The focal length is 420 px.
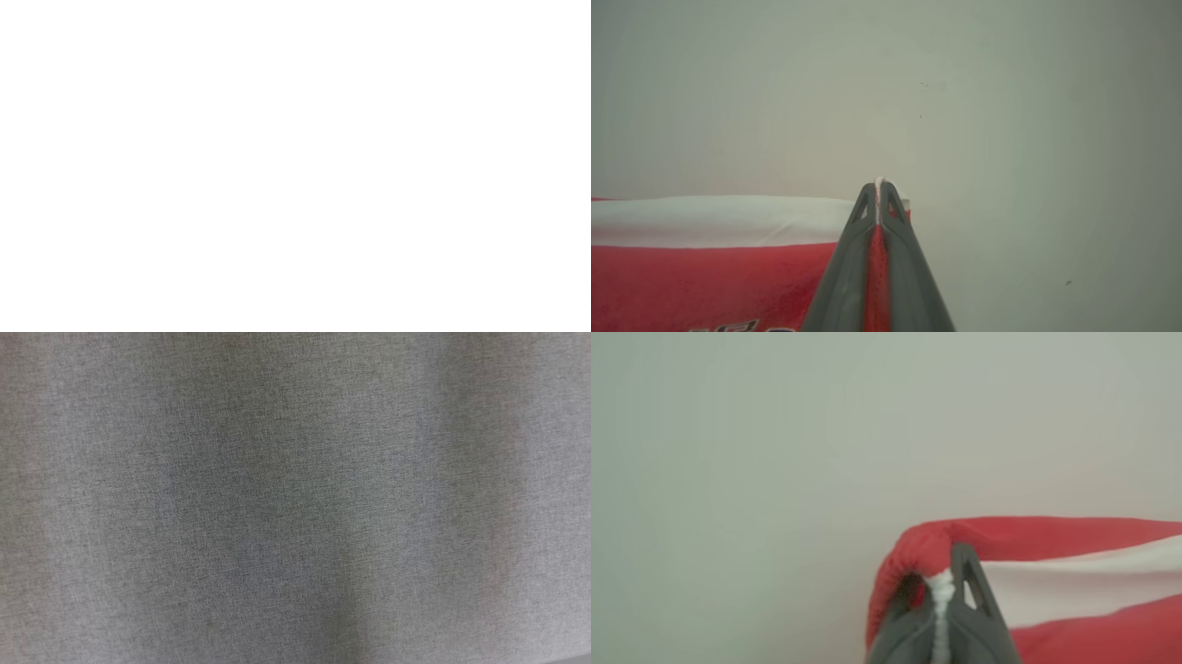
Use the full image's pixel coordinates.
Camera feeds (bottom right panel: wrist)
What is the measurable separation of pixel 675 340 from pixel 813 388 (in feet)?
0.162

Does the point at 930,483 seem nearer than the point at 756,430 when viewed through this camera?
No

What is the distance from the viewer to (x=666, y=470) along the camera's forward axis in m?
0.160

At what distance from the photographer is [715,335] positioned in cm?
15.8

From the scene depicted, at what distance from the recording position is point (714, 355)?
0.521 ft

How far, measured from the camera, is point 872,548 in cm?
20.4

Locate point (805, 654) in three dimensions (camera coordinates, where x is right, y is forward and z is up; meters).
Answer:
(-0.040, 0.201, -0.078)

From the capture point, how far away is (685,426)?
0.523 ft

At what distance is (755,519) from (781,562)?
23 mm

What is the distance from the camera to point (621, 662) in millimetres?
166

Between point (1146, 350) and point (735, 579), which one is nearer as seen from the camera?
point (735, 579)

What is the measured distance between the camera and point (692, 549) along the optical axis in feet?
0.555

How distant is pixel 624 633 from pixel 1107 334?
0.995 feet

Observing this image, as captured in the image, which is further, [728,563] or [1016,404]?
[1016,404]

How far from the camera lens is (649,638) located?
0.555ft

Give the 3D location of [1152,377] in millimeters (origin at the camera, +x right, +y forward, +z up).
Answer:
(192, 284, 89)

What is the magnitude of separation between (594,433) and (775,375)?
0.210 ft
